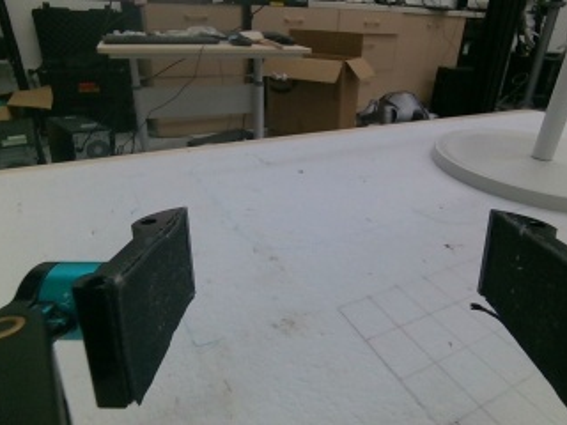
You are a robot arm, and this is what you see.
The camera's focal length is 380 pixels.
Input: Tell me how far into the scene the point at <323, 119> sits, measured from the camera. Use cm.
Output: The distance from the camera to the point at <323, 119> is 235.5 centimeters.
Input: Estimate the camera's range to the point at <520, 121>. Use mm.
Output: The point at <520, 121> appears at a camera distance of 567 millimeters.
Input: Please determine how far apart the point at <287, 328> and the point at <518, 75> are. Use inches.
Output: The distance of the point at <287, 328> from the point at <518, 75> is about 155.3 inches.
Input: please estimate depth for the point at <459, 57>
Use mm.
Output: The camera sees the point at <459, 57> at a depth of 3291 millimeters.
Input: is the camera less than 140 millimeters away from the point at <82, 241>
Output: no
